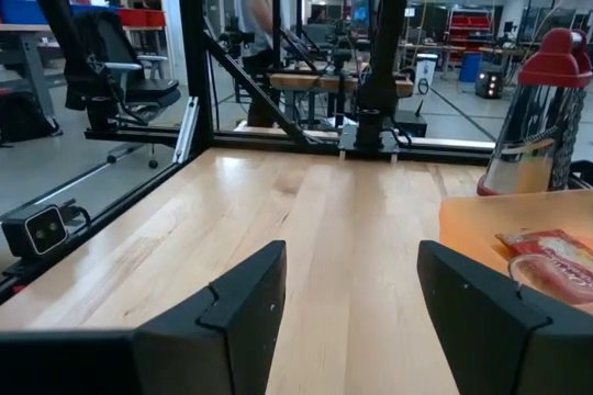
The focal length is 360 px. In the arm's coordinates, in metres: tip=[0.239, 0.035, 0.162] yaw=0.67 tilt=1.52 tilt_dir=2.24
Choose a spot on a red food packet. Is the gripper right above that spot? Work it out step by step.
Red food packet: at (567, 268)
Going straight down, the gripper lands: below the image
Gap right in the image ≈ 0.261 m
Gap up in the image ≈ 0.233 m
Image right, in the arm's axes = (cos(yaw), sin(yaw)) = (cos(0.67), sin(0.67)) = (0.784, 0.621)
Image up, in the arm's axes = (-sin(yaw), cos(yaw)) = (-0.621, 0.784)
Move = gap right × image right + gap up × image up = 0.261 × (0.784, 0.621) + 0.233 × (-0.621, 0.784) = (0.060, 0.345) m
Goal = tip + move = (0.239, 0.035) + (0.060, 0.345) = (0.299, 0.380) m
Length of the move = √(0.060² + 0.345²) = 0.350 m
Lined up (within 0.02 m)? 0.350 ≥ 0.02, so no
